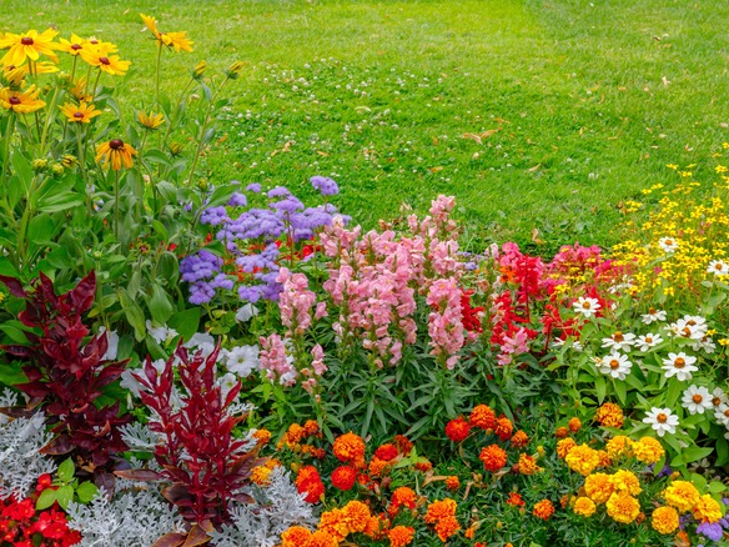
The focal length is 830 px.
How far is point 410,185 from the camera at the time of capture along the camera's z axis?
17.6 feet

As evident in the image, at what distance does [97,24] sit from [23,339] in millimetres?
7101

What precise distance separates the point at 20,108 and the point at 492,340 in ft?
5.69

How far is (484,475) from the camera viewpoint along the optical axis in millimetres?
2821

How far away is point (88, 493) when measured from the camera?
262cm

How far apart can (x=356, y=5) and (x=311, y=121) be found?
4.12 metres

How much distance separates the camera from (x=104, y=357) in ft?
9.66

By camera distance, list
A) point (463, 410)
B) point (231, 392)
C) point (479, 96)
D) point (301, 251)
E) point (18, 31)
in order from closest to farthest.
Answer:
point (231, 392)
point (463, 410)
point (301, 251)
point (479, 96)
point (18, 31)

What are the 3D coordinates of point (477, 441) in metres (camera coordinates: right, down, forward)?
(0.39, 0.58, 2.88)

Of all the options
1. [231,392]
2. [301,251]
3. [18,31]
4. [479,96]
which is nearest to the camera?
[231,392]

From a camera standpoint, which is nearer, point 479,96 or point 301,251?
point 301,251

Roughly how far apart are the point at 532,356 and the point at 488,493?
59cm

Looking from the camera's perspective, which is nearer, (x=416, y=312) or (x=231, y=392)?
(x=231, y=392)

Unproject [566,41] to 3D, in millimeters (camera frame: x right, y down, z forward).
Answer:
(2011, -2310, 8217)

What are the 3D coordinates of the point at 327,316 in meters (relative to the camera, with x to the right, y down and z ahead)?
(-0.14, 0.16, 3.10)

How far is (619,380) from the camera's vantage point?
2968 mm

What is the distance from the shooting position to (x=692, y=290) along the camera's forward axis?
3368mm

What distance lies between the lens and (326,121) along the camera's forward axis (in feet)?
20.7

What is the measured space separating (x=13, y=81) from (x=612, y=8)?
326 inches

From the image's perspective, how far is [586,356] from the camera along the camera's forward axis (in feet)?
9.57

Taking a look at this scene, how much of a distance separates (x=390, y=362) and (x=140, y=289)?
0.92 m

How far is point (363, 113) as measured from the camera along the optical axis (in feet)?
21.1
